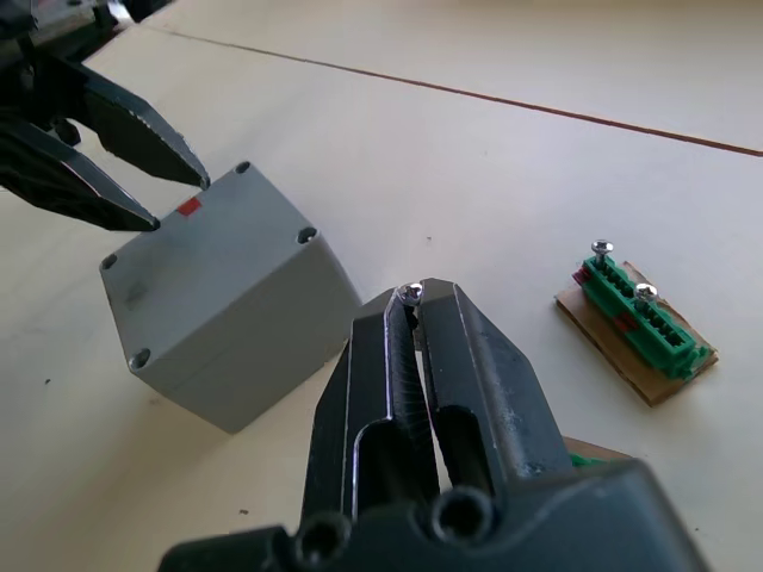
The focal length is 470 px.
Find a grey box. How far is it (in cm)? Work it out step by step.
Position in the image: (234, 300)
Endpoints: (132, 372), (322, 238)
Span in pixels = √((322 − 132)² + (372 − 238)²) = 232 px
Actual span ≈ 7.2 cm
Distance from the camera = focal length × actual span ÷ span in pixels = 470 × 7.2 ÷ 232 = 14.6 cm
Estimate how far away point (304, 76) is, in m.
0.339
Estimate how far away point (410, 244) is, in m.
0.207
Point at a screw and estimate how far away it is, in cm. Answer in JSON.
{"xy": [600, 247], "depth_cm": 16.0}
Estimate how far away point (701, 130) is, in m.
0.203
